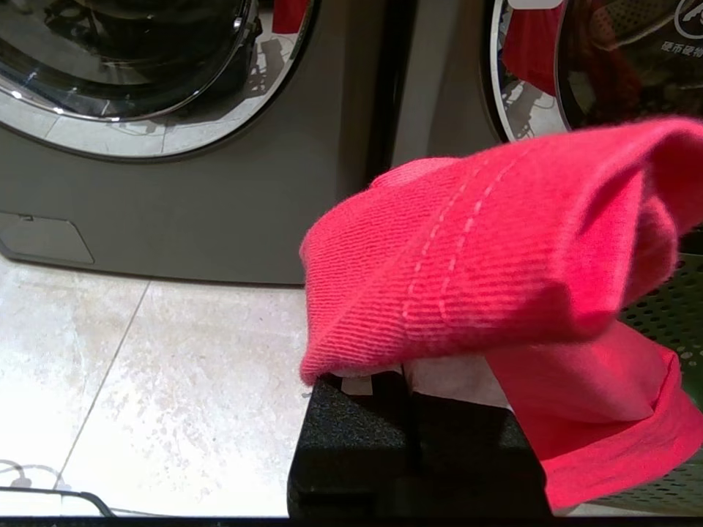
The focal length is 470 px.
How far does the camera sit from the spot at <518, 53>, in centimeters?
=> Close to 48.4 cm.
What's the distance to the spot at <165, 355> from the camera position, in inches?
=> The camera is 30.8 in from the spot at <165, 355>.
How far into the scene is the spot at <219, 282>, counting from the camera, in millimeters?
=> Around 879 mm.
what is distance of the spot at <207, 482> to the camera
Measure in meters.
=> Maybe 0.668 m.
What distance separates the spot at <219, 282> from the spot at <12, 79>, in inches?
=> That's roughly 17.2 in.
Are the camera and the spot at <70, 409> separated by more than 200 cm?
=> no
